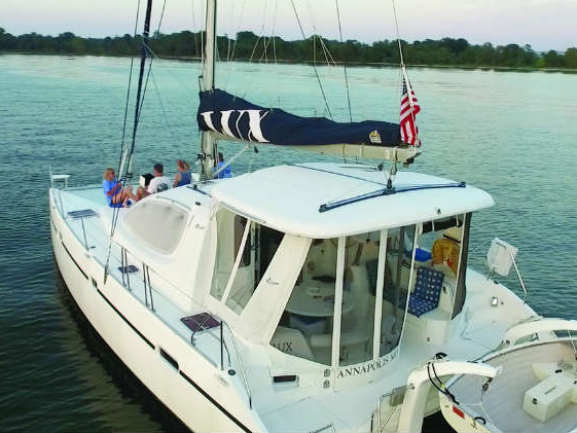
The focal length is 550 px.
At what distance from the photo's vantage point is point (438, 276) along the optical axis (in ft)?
21.6

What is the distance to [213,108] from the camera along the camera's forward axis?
27.0 feet

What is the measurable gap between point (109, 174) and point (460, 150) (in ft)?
59.8

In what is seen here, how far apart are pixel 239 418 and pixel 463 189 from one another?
135 inches

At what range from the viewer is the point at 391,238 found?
551 centimetres

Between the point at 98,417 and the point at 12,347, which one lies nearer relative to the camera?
the point at 98,417

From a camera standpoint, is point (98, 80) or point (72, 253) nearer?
point (72, 253)

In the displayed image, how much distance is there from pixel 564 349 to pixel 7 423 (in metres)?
6.72

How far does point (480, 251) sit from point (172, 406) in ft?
32.7

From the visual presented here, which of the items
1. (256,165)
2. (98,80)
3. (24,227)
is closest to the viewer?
(24,227)

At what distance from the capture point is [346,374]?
561 cm

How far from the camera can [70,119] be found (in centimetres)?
2919

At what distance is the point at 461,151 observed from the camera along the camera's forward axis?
24.4 meters

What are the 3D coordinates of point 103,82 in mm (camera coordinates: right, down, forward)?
(-15692, -11336, 46729)

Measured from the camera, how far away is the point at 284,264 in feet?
18.2

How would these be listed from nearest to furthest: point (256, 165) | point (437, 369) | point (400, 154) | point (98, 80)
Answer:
point (437, 369)
point (400, 154)
point (256, 165)
point (98, 80)

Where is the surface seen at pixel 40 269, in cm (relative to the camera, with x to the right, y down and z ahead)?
(-520, 112, 1158)

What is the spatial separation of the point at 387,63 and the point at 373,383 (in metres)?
66.5

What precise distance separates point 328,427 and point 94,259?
180 inches

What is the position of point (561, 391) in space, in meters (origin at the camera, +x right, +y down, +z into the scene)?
(2.52, 1.62, 5.07)

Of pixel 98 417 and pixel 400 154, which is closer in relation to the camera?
pixel 400 154

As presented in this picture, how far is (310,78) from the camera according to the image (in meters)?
56.7

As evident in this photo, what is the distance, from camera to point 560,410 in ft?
16.5
